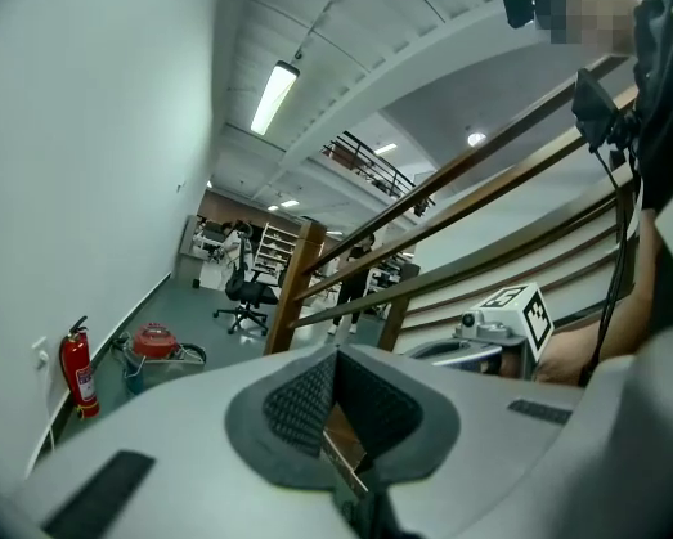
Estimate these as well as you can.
Pixel 267,354 is at a depth of 152 cm.
In camera coordinates, pixel 484,215 has a depth of 180 cm.
Measured from the camera, pixel 420,264 is 232 cm away.
When pixel 368,75 and pixel 413,120 are compared by distance to the camera, the closer is pixel 368,75.
Measured in 3D, the distance from pixel 484,215 to pixel 368,75 is 183 cm.
